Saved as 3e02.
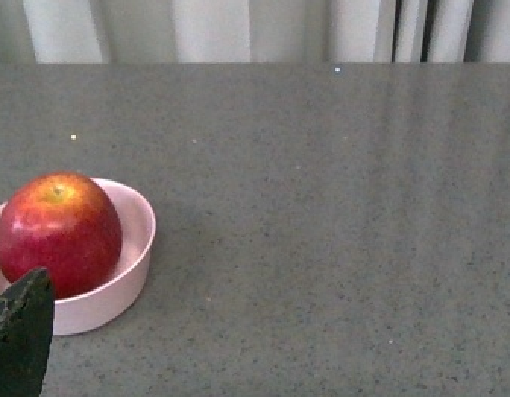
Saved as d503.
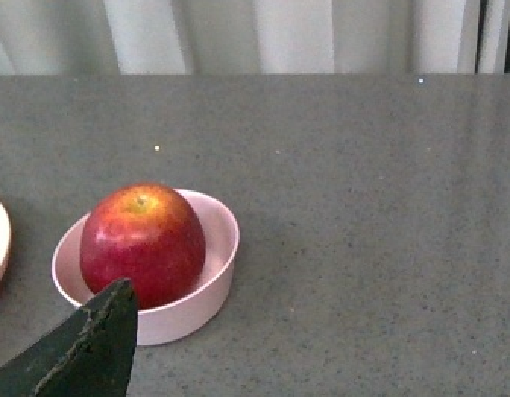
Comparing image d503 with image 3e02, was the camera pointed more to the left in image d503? yes
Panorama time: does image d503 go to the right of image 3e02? no
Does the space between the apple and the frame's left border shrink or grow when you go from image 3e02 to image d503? grow
